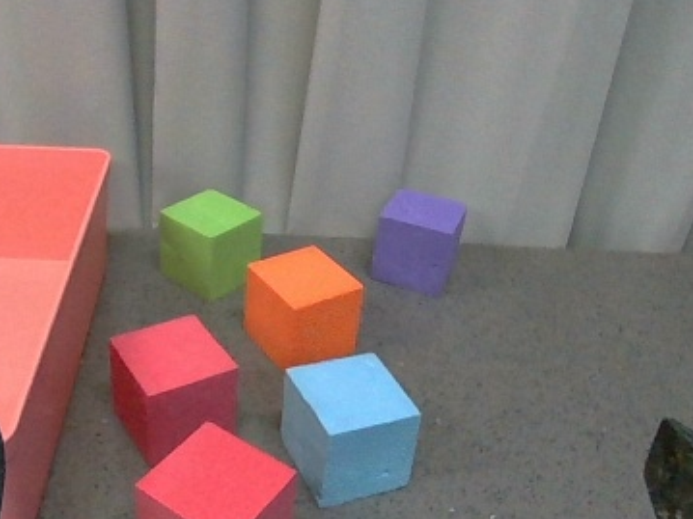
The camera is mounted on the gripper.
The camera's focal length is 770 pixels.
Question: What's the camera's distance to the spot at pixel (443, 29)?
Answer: I'd estimate 65.9 cm.

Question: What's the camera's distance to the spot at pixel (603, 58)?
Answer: I'd estimate 67.2 cm.

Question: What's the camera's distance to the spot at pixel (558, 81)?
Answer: I'd estimate 67.5 cm.

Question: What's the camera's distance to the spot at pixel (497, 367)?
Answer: I'd estimate 58.6 cm.

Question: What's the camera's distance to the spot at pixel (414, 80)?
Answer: I'd estimate 66.5 cm.

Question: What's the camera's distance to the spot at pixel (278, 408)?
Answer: I'd estimate 51.5 cm.

